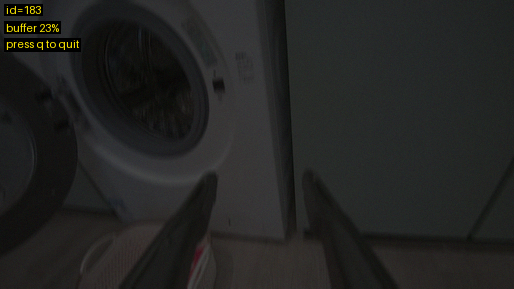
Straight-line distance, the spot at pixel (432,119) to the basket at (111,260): 0.793m.
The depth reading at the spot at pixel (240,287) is 0.546m.
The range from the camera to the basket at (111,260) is 0.543m.
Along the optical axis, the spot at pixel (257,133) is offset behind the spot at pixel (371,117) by 0.059m.
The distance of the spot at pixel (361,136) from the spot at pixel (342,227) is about 0.373m.
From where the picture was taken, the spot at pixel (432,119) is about 0.358m away.
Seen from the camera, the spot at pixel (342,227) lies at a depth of 0.072m.
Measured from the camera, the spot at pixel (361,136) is 0.401m away.
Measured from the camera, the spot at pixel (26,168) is 0.442m away.
